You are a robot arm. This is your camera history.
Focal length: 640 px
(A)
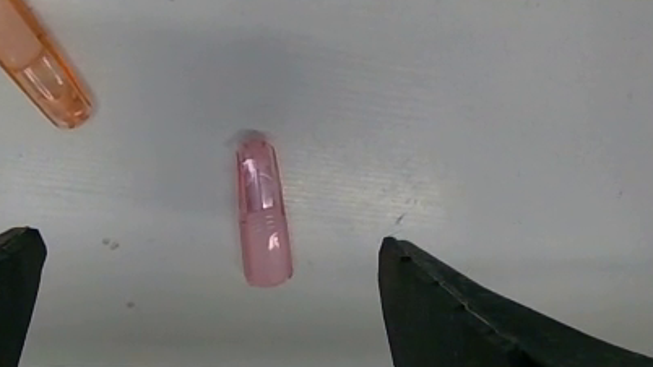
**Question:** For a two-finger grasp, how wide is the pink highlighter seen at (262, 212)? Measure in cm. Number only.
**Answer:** 2.5

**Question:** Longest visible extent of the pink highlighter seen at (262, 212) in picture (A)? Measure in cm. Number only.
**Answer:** 8.8

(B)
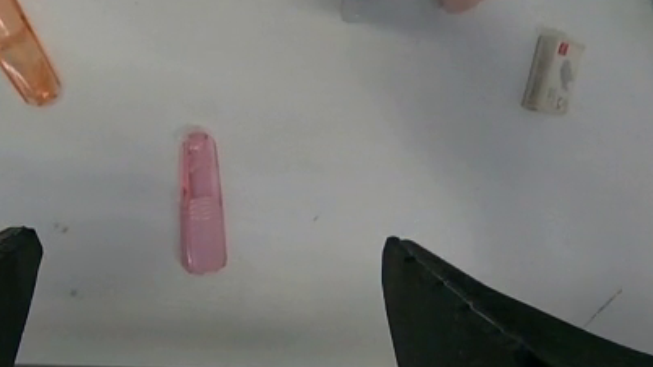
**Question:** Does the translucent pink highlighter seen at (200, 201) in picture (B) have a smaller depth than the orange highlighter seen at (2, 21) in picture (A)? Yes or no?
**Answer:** no

